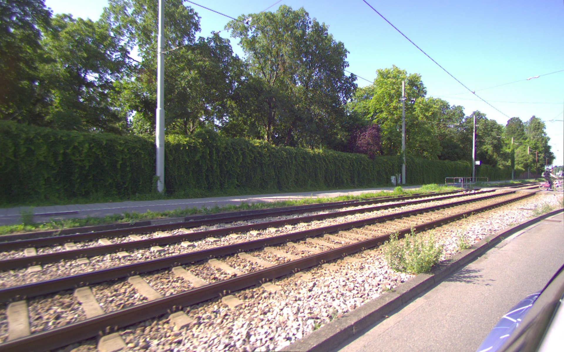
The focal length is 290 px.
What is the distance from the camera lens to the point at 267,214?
10.1 meters

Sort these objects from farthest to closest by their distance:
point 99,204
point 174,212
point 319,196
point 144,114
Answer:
point 144,114 > point 319,196 > point 99,204 > point 174,212

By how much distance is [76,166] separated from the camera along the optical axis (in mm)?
11348

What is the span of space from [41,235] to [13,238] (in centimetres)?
48

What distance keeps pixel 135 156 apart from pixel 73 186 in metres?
2.54

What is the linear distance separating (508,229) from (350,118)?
23.9 meters

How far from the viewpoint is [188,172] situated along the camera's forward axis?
47.3 ft

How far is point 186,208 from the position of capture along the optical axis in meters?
9.69

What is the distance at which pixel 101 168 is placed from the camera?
12.0m

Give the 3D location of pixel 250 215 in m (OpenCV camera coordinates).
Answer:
(-0.92, 1.35, 9.61)

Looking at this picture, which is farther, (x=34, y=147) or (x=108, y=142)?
(x=108, y=142)

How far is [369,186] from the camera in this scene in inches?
990

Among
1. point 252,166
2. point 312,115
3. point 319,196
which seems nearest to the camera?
point 319,196

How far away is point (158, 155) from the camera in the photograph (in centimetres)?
1319

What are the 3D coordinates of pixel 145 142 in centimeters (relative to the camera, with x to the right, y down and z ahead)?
(-601, -131, 1320)

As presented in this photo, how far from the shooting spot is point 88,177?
11.7m

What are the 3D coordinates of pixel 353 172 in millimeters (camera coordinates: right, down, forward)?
(6242, 30, 24208)

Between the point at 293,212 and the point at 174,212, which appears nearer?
the point at 174,212

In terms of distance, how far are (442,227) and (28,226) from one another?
10.6 m

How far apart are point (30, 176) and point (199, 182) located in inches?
257

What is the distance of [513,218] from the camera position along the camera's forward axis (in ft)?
31.1

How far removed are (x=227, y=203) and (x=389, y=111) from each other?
3074 cm

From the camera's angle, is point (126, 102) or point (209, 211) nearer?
point (209, 211)
